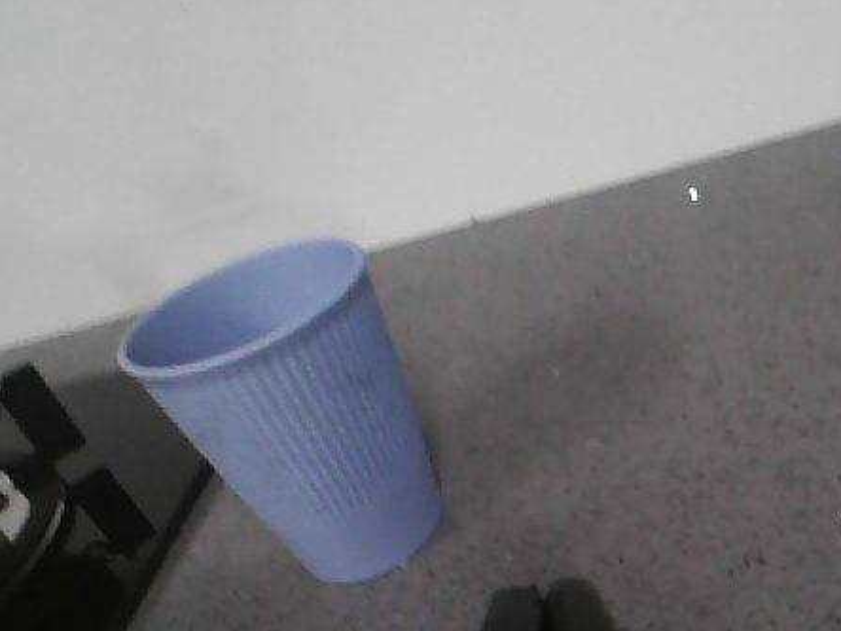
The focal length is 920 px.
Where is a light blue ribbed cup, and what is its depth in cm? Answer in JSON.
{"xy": [268, 359], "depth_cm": 26.5}
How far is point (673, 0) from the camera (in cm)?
51.4
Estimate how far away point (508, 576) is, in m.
0.31
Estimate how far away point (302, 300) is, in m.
0.33
